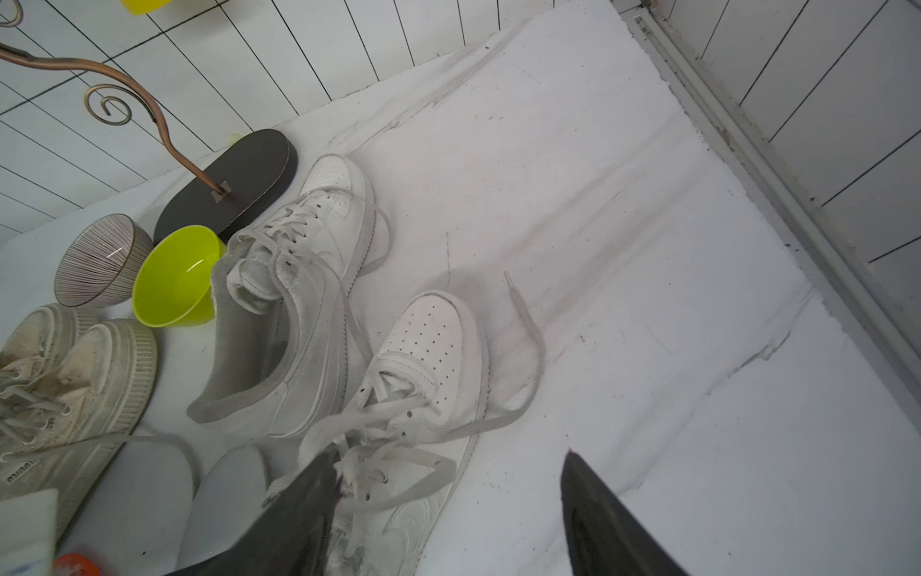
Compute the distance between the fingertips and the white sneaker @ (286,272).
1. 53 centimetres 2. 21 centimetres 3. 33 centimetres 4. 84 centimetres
2
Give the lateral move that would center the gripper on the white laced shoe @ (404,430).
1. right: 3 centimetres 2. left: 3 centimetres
2
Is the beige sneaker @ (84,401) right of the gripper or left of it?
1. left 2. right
1
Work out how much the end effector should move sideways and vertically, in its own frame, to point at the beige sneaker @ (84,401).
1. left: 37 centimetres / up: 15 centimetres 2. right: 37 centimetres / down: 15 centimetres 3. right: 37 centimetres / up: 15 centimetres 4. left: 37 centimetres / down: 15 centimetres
4
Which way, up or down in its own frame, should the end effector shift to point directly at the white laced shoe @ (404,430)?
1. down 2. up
1
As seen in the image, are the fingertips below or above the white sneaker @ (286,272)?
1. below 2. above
1
